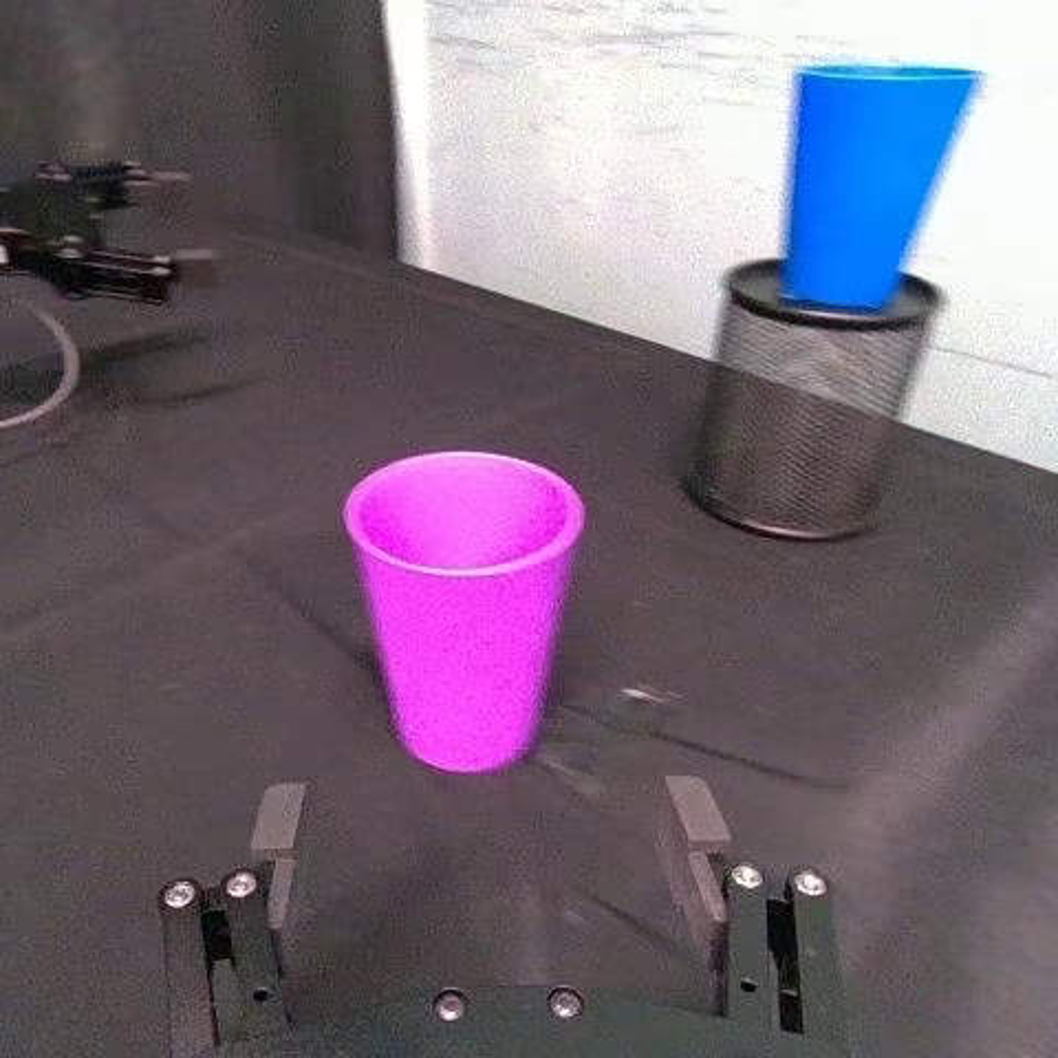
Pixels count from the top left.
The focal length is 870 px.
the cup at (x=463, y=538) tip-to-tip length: 9.5 cm
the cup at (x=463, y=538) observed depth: 27.6 cm
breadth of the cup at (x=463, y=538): 5.4 cm
